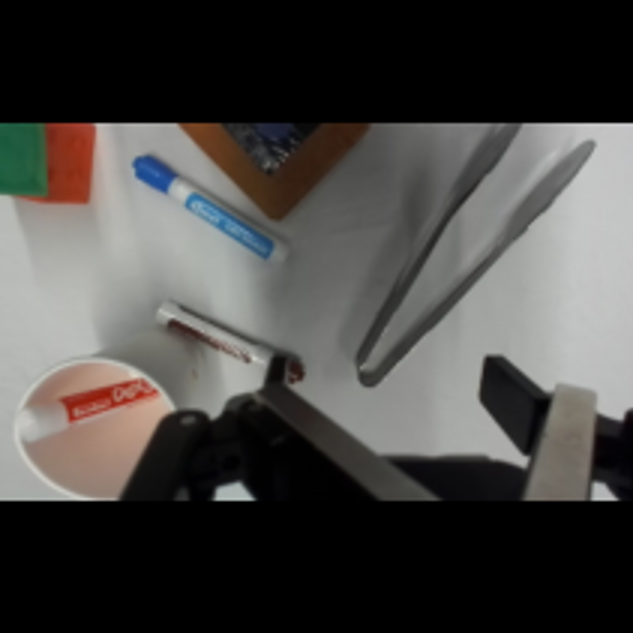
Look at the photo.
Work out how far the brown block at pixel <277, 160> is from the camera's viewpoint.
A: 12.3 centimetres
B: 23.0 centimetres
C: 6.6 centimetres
B
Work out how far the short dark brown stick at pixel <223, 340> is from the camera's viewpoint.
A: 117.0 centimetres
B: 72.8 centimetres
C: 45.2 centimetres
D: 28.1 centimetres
D
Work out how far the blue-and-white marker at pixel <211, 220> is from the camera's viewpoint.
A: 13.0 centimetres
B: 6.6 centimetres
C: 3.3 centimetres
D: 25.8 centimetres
D
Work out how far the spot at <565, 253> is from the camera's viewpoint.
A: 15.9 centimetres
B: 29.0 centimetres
B
